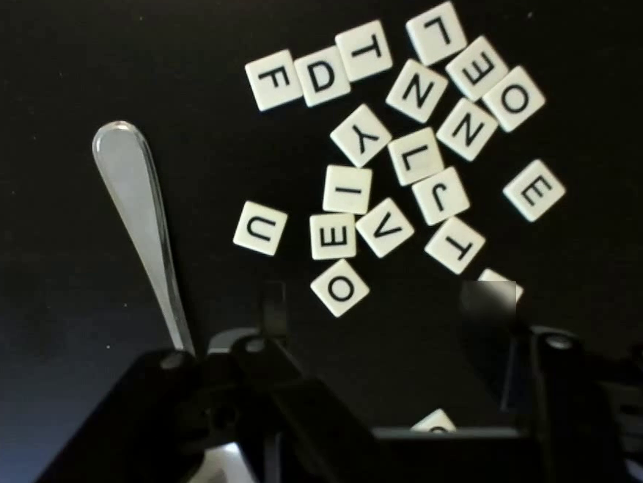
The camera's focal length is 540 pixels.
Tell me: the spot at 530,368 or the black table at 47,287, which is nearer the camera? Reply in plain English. The spot at 530,368.
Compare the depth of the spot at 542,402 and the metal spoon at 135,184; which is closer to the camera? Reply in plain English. It looks like the spot at 542,402 is nearer.
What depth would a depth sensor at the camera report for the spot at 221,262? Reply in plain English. Looks like 9.0 in.
